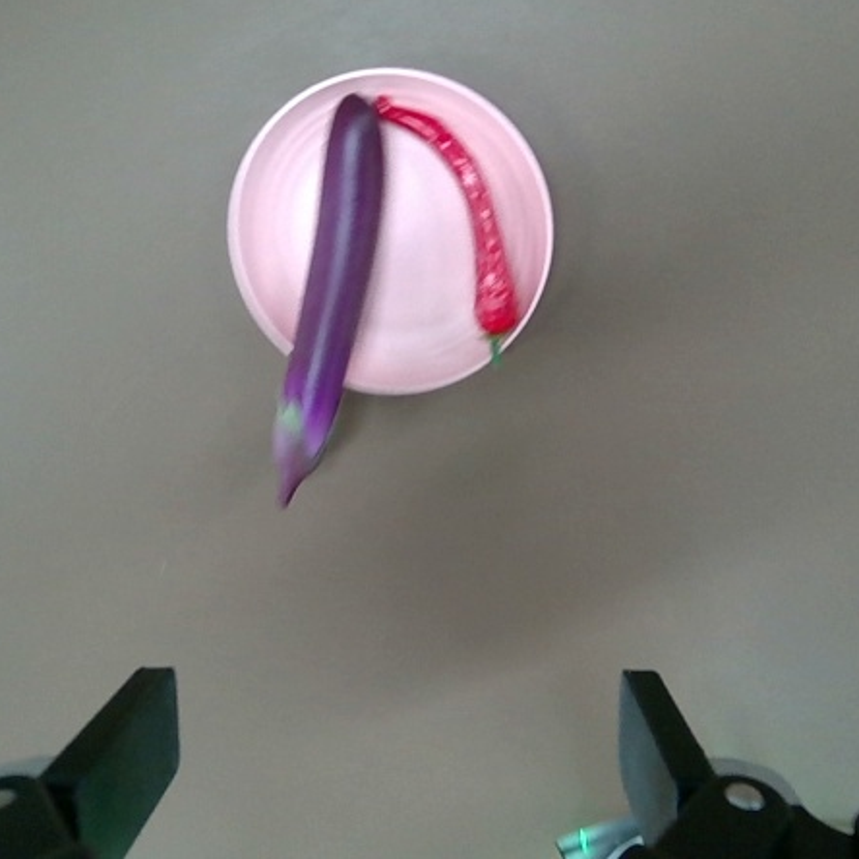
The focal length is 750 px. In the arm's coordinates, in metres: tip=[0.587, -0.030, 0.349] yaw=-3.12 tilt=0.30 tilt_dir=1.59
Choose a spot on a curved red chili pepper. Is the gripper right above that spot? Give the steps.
Curved red chili pepper: pixel (496, 312)
Going straight down, the gripper lands at: (432, 294)
Error right in the picture: about 0.040 m
Error up in the picture: about -0.006 m
Picture right, in the arm's axes = (cos(yaw), sin(yaw)) = (cos(-3.12), sin(-3.12)) = (-1.000, -0.022)
Picture up, in the arm's axes = (-sin(yaw), cos(yaw)) = (0.022, -1.000)
Move = error right * picture right + error up * picture up = 0.040 * (-1.000, -0.022) + (-0.006) * (0.022, -1.000) = (-0.040, 0.005) m
Target = tip + move = (0.587, -0.030) + (-0.040, 0.005) = (0.547, -0.025) m
Distance to move = sqrt((-0.040)^2 + 0.005^2) = 0.040 m
Lined up (within 0.02 m)? 0.040 >= 0.02, so no
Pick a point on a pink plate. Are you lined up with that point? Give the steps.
Pink plate: pixel (418, 341)
Going straight down, the gripper lands at: (432, 294)
Error right in the picture: about -0.011 m
Error up in the picture: about -0.031 m
Picture right, in the arm's axes = (cos(yaw), sin(yaw)) = (cos(-3.12), sin(-3.12)) = (-1.000, -0.022)
Picture up, in the arm's axes = (-sin(yaw), cos(yaw)) = (0.022, -1.000)
Move = error right * picture right + error up * picture up = -0.011 * (-1.000, -0.022) + (-0.031) * (0.022, -1.000) = (0.010, 0.031) m
Target = tip + move = (0.587, -0.030) + (0.010, 0.031) = (0.597, 0.001) m
Distance to move = sqrt(0.010^2 + 0.031^2) = 0.033 m
Lined up (within 0.02 m)? 0.033 >= 0.02, so no
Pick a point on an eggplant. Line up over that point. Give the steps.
Eggplant: pixel (351, 200)
Going straight down, the gripper lands at: (432, 294)
Error right in the picture: about -0.047 m
Error up in the picture: about 0.064 m
Picture right, in the arm's axes = (cos(yaw), sin(yaw)) = (cos(-3.12), sin(-3.12)) = (-1.000, -0.022)
Picture up, in the arm's axes = (-sin(yaw), cos(yaw)) = (0.022, -1.000)
Move = error right * picture right + error up * picture up = -0.047 * (-1.000, -0.022) + 0.064 * (0.022, -1.000) = (0.048, -0.063) m
Target = tip + move = (0.587, -0.030) + (0.048, -0.063) = (0.635, -0.093) m
Distance to move = sqrt(0.048^2 + (-0.063)^2) = 0.079 m
Lined up before the move (within 0.02 m)? 0.079 >= 0.02, so no
